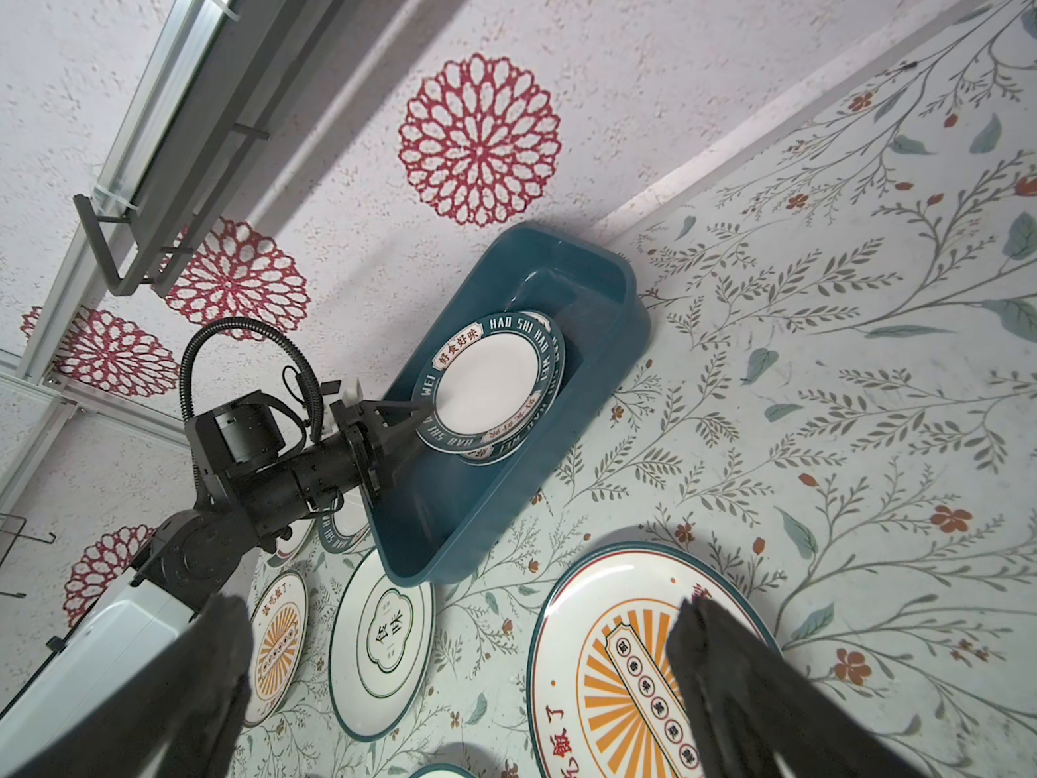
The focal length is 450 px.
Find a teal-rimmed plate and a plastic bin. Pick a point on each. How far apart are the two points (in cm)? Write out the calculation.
Teal-rimmed plate: pixel (486, 378), depth ≈ 53.5 cm
Plastic bin: pixel (438, 521), depth ≈ 50.6 cm
Offset across the image ≈ 16.3 cm
Depth offset = 53.5 - 50.6 = 2.9 cm
Total distance = sqrt(offset across the image^2 + depth offset^2) = sqrt(16.3^2 + 2.9^2) = 16.6 cm
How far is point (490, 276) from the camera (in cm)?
55.9
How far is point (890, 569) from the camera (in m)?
0.24
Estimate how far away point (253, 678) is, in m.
0.64
